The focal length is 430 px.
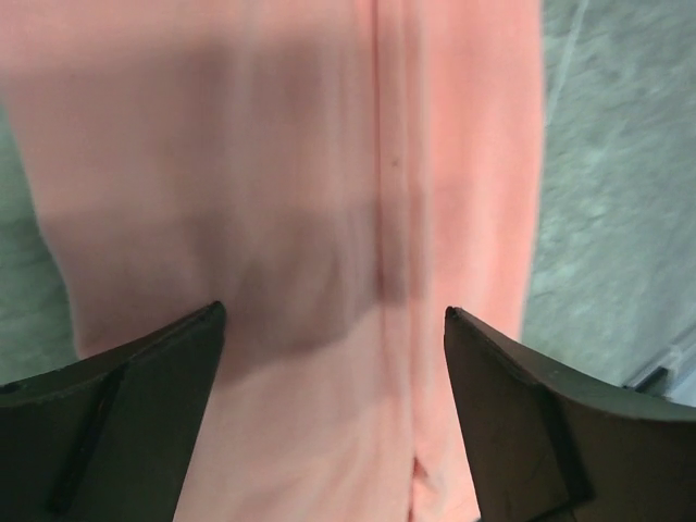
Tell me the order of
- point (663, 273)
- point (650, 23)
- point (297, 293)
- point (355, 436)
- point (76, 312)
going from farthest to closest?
point (663, 273) → point (650, 23) → point (355, 436) → point (297, 293) → point (76, 312)

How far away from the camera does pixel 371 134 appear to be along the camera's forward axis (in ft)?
0.538

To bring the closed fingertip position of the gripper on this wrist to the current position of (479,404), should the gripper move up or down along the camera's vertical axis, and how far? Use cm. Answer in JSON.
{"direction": "down", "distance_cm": 1.8}

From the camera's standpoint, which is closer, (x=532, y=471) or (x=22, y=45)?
(x=532, y=471)

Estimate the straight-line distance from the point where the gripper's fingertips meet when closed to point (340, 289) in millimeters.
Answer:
22

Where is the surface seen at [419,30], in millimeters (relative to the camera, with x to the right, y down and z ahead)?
(28, -88, 160)

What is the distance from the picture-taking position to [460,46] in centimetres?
17.5

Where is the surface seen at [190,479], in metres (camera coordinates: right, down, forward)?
(-0.058, 0.080, 0.158)

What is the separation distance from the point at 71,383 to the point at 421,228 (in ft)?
0.457

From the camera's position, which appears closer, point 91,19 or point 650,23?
point 91,19

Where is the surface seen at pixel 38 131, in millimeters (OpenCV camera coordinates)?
(-79, -34, 108)

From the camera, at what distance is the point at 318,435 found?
184 mm

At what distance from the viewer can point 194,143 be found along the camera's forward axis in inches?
5.06

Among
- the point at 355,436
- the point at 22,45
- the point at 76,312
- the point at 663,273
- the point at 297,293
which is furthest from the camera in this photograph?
the point at 663,273

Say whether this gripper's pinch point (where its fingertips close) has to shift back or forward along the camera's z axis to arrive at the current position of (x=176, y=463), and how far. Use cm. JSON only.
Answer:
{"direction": "back", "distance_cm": 3.5}

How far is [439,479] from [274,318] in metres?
0.153

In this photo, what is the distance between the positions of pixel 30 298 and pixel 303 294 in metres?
0.085

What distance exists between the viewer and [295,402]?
174 millimetres

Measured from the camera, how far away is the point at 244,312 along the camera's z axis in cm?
15.3

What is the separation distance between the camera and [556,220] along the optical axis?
10.32 inches

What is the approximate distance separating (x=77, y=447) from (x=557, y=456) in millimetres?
80

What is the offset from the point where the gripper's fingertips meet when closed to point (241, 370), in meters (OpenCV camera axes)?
(-0.033, 0.022, 0.009)

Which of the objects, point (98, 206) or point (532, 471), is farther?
point (98, 206)

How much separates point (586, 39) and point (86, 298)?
10.42 inches

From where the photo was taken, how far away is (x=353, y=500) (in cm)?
21.0

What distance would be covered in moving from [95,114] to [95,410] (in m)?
0.079

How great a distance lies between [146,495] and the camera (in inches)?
3.82
